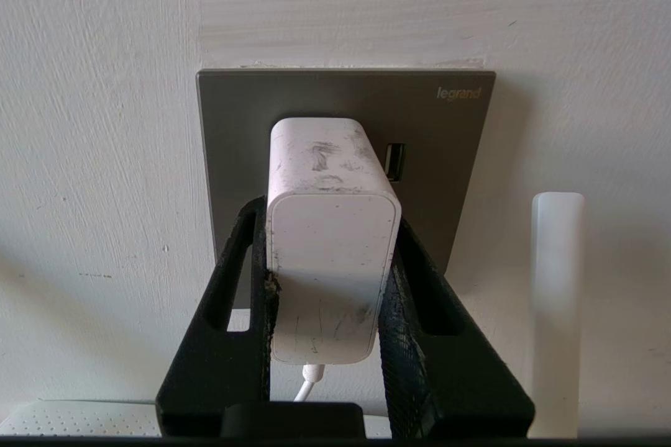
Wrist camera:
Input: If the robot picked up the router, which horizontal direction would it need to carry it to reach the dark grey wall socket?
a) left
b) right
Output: b
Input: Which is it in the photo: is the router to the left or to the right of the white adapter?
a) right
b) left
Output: b
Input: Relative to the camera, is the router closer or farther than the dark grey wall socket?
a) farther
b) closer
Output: a
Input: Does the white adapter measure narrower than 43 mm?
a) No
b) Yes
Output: b
